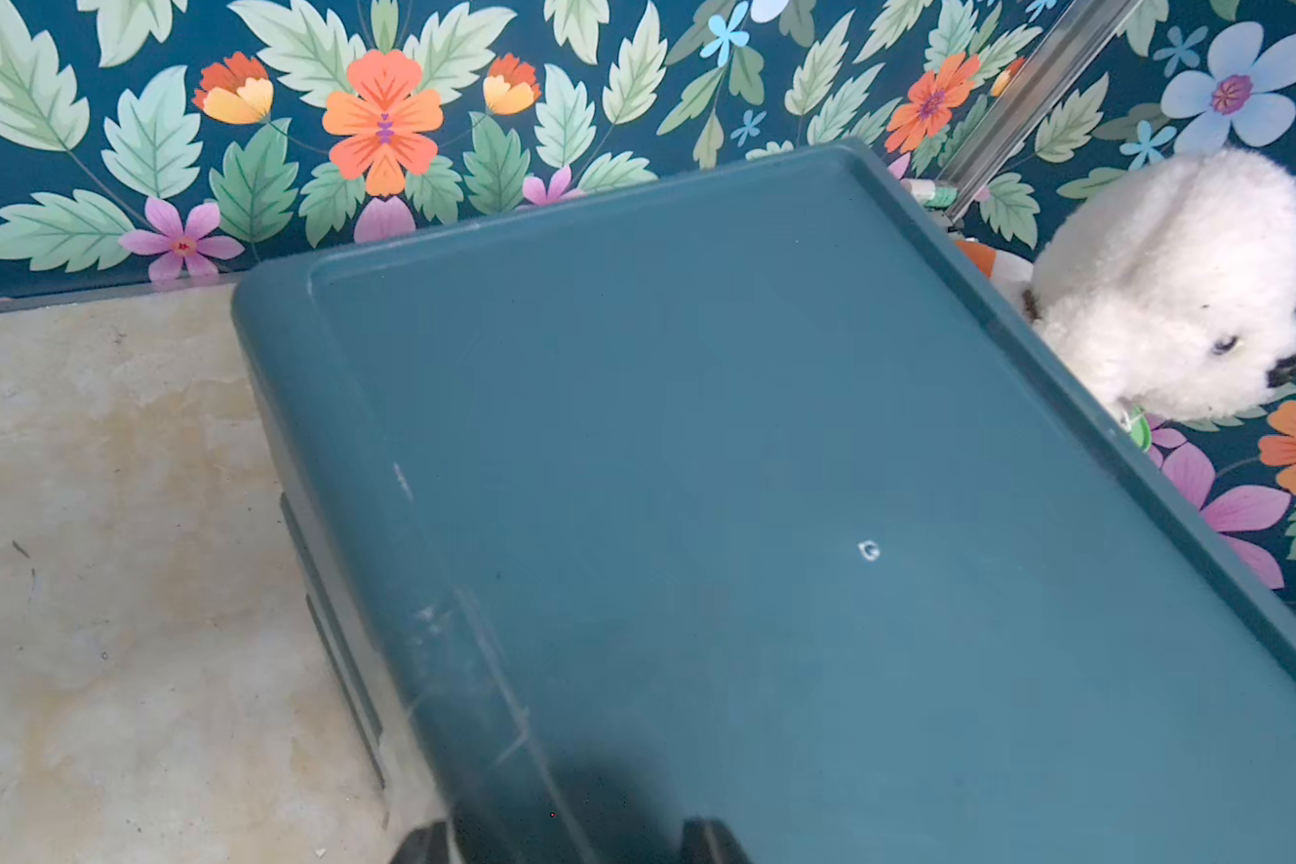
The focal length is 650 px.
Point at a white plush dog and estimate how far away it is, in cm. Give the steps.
Location: (1160, 294)
Opposite edges: (1113, 182), (1242, 409)
Size in the image = √((1242 - 1113)² + (409 - 182)²) = 261 px
Physical size ≈ 12.9 cm
Distance from the camera = focal length · physical size / size in the image = 650 · 12.9 / 261 = 32.1 cm
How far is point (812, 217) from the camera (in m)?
0.181
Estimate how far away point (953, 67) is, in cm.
56.2
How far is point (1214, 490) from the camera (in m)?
0.579
